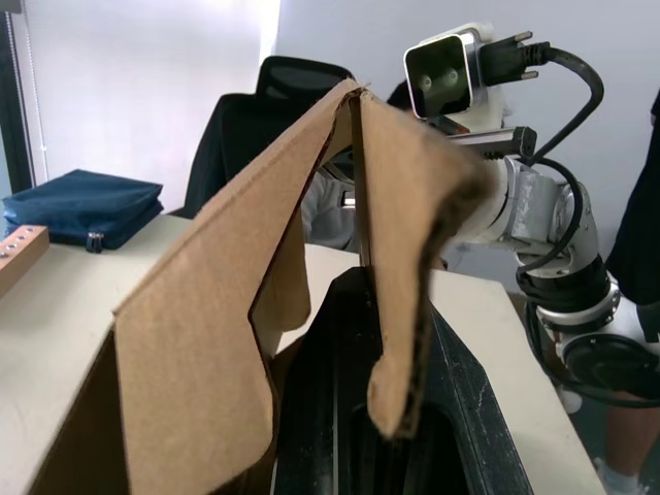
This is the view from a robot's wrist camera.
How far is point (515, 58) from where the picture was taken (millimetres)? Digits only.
198
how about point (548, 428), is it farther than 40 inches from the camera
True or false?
False.
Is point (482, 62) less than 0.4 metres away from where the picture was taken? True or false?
True.
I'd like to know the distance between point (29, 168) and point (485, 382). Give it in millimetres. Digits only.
1047
